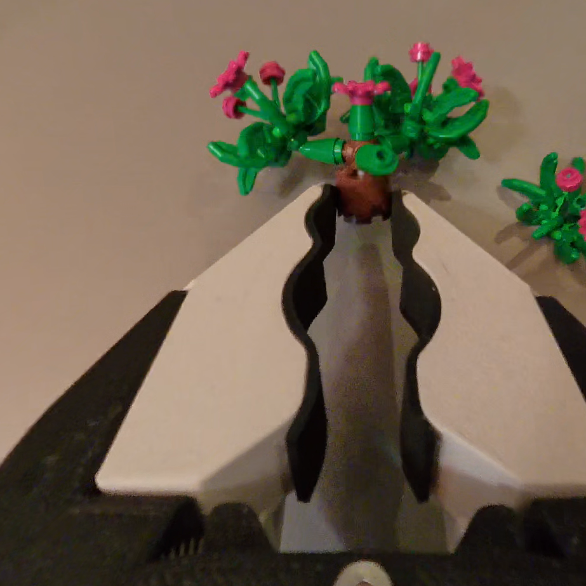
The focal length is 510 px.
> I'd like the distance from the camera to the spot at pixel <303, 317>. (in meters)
around 0.102 meters
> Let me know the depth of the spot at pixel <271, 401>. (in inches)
around 3.1 inches
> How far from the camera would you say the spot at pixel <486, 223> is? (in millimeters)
around 164 millimeters
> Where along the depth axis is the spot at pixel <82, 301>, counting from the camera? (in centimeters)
around 16.6 centimeters
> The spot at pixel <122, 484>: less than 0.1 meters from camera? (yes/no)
yes
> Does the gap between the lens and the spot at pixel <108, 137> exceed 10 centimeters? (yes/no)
yes
